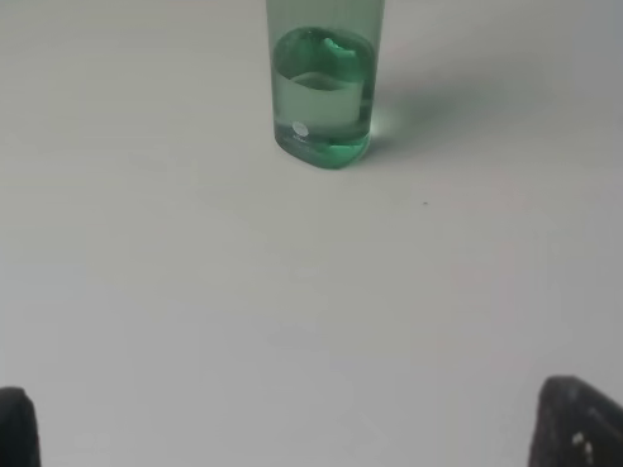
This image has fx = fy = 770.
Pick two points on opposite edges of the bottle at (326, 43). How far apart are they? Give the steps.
Actual size: about 6.4 cm
Edge pixels: (270, 43), (379, 43)
Size in the image = 379 - 270 = 109 px
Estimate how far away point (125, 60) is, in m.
0.599
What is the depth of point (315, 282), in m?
0.443
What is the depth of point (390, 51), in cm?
58.3
